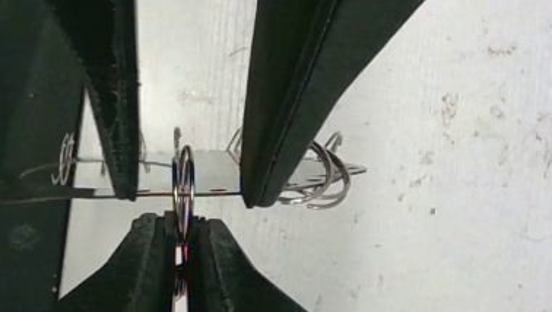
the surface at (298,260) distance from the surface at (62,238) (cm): 14
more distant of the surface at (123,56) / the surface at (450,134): surface at (450,134)
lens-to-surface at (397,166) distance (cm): 41
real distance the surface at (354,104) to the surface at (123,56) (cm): 32
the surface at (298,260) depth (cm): 39
